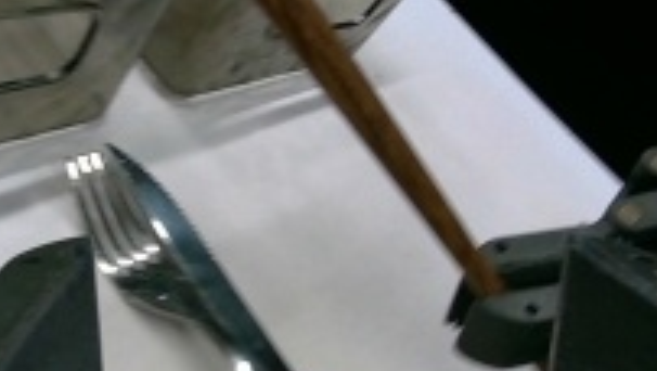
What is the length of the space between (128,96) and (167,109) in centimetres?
1.7

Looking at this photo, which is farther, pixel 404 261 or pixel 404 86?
pixel 404 86

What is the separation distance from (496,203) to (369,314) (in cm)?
14.5

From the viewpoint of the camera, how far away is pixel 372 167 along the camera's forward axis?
35.0 centimetres

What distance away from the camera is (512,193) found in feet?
1.36

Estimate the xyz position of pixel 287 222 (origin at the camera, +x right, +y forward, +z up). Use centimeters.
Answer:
(-1.7, 28.9, -1.6)

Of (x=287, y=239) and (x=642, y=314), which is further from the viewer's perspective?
(x=287, y=239)

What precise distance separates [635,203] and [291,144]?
0.17 meters

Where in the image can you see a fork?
(121, 239)

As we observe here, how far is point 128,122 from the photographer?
270mm

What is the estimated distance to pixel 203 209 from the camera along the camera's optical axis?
0.26 m

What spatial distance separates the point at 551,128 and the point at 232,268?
31.9 cm

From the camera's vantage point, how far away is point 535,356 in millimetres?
164

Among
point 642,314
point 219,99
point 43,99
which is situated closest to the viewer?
point 642,314

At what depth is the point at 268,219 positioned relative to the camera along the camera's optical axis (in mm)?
283

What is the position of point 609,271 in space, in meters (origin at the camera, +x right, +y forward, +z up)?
(0.035, 0.090, -0.011)

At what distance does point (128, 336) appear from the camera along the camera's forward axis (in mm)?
212

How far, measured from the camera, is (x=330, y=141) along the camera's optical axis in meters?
0.34
